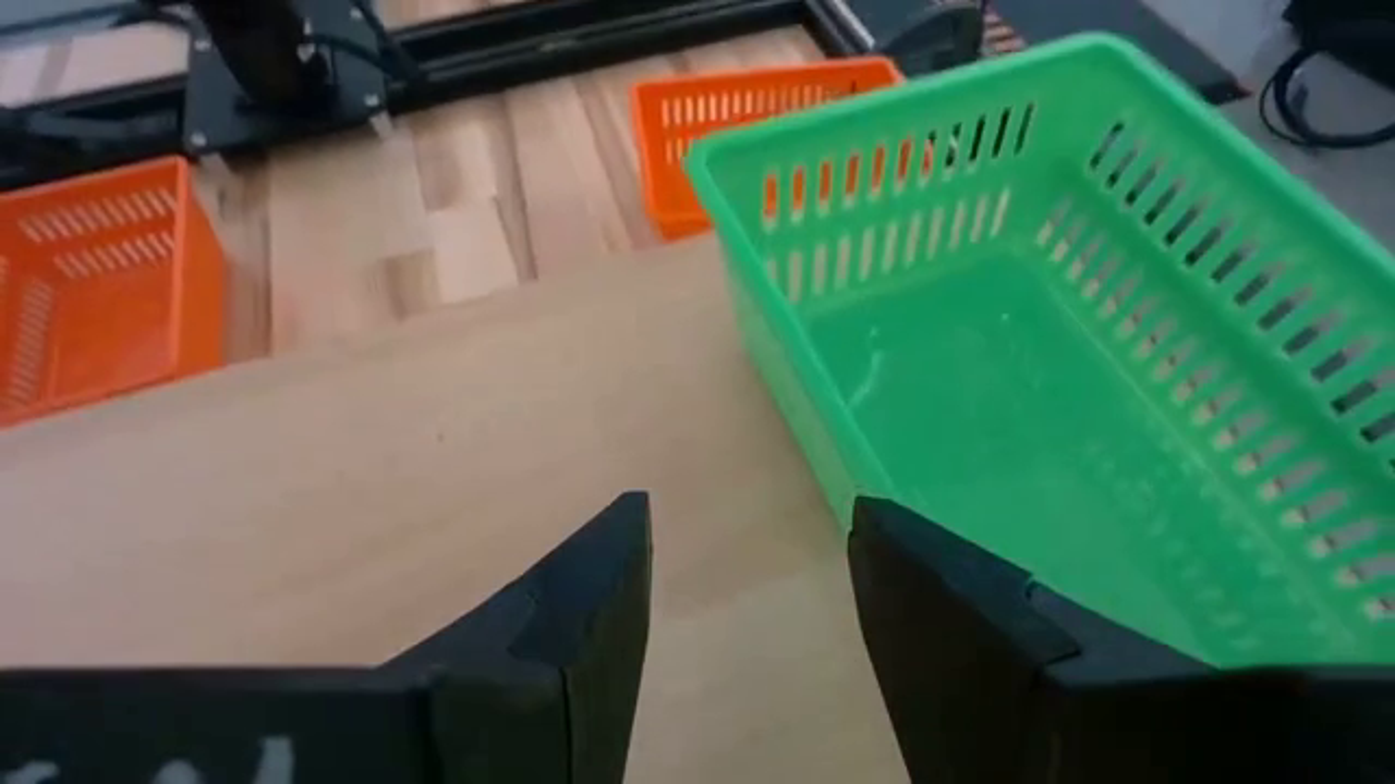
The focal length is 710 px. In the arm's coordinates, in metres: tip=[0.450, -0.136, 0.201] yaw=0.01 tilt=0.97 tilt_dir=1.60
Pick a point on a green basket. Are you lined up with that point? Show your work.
Green basket: at (1069, 312)
Where the gripper would land if lowered vertically: (747, 635)
Gap right in the image ≈ 0.096 m
Gap up in the image ≈ 0.086 m
Image right, in the arm's axes = (cos(yaw), sin(yaw)) = (cos(0.01), sin(0.01)) = (1.000, 0.010)
Image up, in the arm's axes = (-sin(yaw), cos(yaw)) = (-0.010, 1.000)
Move = gap right · image right + gap up · image up = 0.096 · (1.000, 0.010) + 0.086 · (-0.010, 1.000) = (0.095, 0.087) m
Target = tip + move = (0.450, -0.136) + (0.095, 0.087) = (0.545, -0.049) m
Length of the move = √(0.095² + 0.087²) = 0.129 m
Lined up (within 0.02 m)? 0.129 ≥ 0.02, so no
